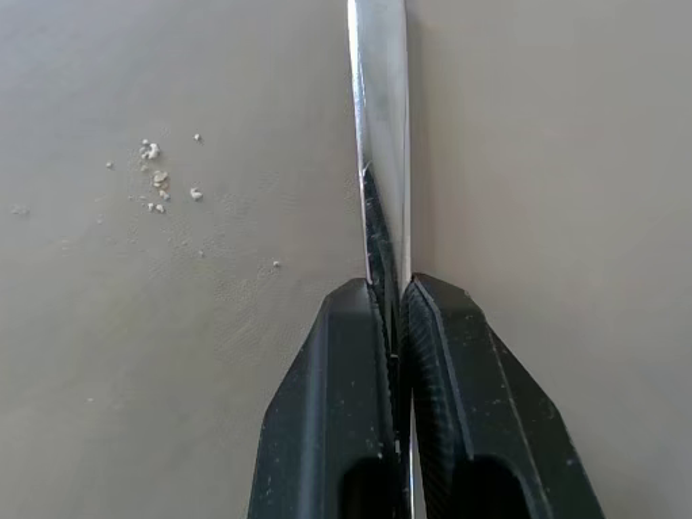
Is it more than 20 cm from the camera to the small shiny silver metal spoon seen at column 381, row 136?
No.
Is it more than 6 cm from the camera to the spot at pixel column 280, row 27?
Yes.
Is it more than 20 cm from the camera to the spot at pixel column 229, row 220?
No.
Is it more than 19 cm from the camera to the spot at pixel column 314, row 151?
No.
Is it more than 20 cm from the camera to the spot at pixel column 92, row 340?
No.
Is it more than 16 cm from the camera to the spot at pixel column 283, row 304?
No.
